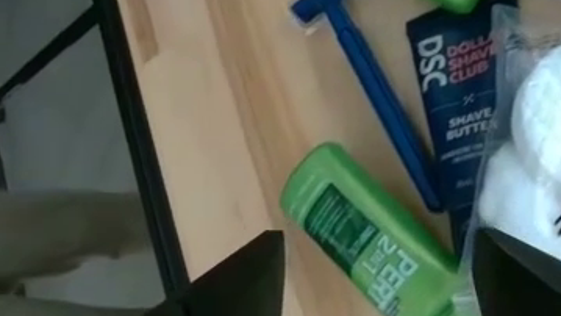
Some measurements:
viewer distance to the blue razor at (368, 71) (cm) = 21.3
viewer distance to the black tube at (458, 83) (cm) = 18.7
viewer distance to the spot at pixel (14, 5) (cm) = 205.1
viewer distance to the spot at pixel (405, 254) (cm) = 18.3
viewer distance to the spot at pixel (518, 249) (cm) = 9.2
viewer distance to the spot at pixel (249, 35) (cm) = 26.4
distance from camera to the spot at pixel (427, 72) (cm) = 19.8
